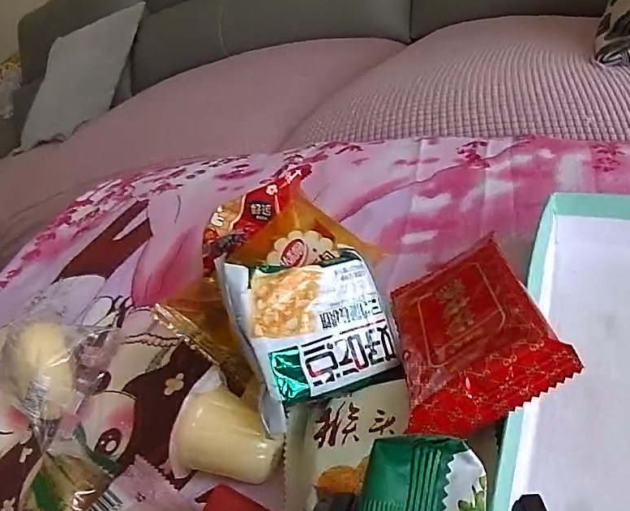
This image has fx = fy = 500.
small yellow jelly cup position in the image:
(225, 436)
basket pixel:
Not in this picture
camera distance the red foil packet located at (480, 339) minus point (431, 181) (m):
-0.167
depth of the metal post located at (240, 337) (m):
Metal post not found
